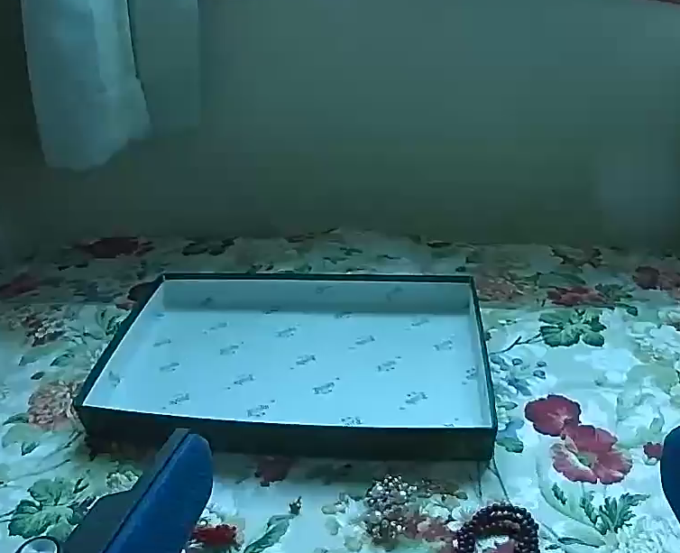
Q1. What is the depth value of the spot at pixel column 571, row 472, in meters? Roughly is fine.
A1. roughly 0.36 meters

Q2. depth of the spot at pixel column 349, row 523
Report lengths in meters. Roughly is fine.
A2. roughly 0.34 meters

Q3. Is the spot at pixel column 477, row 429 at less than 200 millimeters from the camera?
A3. no

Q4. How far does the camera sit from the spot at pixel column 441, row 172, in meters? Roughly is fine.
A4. roughly 0.75 meters

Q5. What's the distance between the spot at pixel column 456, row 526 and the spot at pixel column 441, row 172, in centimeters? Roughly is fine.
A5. roughly 53 centimeters

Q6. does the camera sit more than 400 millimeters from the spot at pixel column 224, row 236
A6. yes

